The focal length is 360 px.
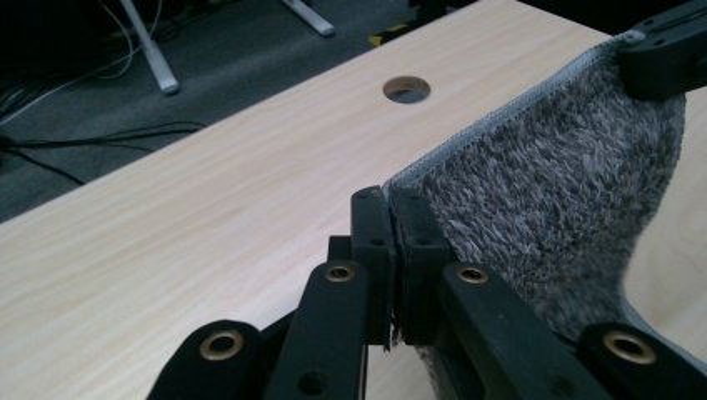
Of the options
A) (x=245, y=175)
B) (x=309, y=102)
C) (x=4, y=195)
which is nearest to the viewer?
(x=245, y=175)

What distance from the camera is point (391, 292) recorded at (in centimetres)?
8.5

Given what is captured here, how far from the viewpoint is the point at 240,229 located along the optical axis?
0.281 m

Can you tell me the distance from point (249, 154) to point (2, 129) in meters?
1.675

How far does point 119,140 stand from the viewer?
1329mm

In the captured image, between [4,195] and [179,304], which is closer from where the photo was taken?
[179,304]

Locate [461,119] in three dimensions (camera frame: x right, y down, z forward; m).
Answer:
(0.103, -0.078, 0.348)

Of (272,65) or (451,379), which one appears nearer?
(451,379)

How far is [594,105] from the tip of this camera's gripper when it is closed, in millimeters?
83

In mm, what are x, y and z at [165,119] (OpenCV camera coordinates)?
(-727, -315, 1395)

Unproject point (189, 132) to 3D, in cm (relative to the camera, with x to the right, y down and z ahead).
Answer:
(-60.9, -25.2, 133.7)

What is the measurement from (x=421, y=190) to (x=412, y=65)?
1.108 feet

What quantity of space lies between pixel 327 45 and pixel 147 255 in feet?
5.255

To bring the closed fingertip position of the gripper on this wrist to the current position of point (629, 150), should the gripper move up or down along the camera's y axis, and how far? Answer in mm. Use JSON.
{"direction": "up", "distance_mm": 26}

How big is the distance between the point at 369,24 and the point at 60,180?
1455 mm

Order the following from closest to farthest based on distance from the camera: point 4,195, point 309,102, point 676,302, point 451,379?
point 451,379, point 676,302, point 309,102, point 4,195

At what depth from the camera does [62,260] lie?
0.271m

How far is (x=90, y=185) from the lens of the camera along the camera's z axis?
0.318 meters

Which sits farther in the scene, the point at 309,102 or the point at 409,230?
the point at 309,102

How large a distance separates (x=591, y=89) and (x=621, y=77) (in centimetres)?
2.0

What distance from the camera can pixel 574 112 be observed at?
0.396ft

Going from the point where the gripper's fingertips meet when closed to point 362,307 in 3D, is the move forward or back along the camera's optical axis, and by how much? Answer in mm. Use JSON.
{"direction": "back", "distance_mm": 50}

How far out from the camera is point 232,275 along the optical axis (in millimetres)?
256

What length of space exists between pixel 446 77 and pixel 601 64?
0.281m

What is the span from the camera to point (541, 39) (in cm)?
43.0

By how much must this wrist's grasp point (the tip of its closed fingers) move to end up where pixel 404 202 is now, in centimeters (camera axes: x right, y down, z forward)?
(0.4, -0.7, -1.7)

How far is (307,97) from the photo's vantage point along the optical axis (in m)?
0.381
